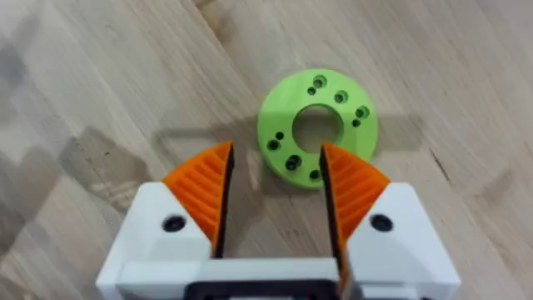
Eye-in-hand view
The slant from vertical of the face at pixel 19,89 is 90°.
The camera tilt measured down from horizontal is 86°.
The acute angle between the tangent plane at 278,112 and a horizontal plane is 3°.
